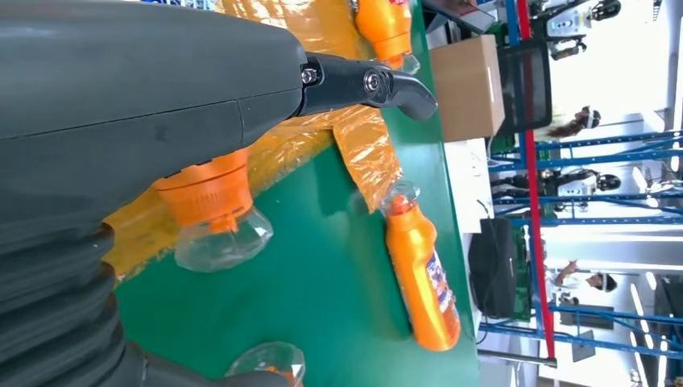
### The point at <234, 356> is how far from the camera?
30.3 cm from the camera.

